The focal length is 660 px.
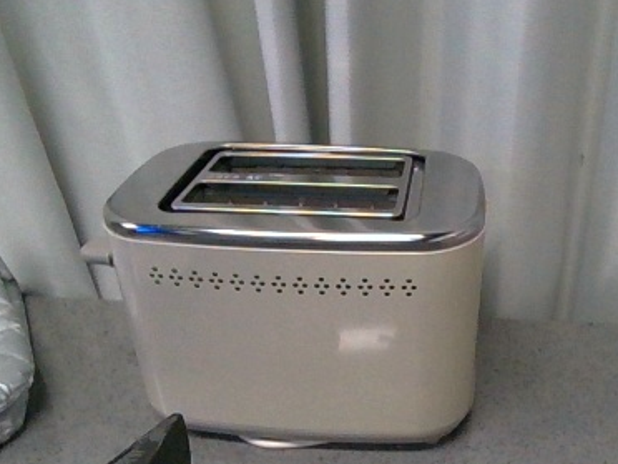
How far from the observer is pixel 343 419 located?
45.6 centimetres

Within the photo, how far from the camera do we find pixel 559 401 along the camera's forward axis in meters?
0.502

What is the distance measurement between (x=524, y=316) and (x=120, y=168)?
418mm

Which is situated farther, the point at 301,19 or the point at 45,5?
the point at 45,5

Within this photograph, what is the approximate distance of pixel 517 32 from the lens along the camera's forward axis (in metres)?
0.515

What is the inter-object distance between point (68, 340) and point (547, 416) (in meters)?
0.436

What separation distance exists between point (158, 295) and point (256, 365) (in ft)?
0.257

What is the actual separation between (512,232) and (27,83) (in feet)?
1.506

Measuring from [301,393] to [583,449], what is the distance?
21.1cm

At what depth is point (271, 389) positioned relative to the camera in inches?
17.91

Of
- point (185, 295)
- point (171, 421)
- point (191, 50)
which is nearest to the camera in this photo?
point (171, 421)

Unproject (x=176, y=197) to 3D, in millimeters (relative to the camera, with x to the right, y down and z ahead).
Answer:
(-85, -22, 452)

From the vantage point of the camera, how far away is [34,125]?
2.121ft

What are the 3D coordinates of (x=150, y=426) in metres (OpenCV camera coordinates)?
(-0.122, 0.152, 0.522)

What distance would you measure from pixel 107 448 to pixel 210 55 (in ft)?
1.058

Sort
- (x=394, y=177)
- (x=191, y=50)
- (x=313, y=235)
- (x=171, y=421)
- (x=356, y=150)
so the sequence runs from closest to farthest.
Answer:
(x=171, y=421) < (x=313, y=235) < (x=394, y=177) < (x=356, y=150) < (x=191, y=50)

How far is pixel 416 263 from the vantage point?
0.391 metres

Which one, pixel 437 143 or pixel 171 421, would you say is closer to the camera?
pixel 171 421

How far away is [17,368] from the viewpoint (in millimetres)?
527

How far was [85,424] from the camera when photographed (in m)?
0.532

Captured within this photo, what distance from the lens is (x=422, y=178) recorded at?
461 millimetres

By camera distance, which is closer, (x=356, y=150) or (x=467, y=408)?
(x=467, y=408)

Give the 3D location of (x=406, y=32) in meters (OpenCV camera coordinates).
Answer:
(0.084, -0.169, 0.571)
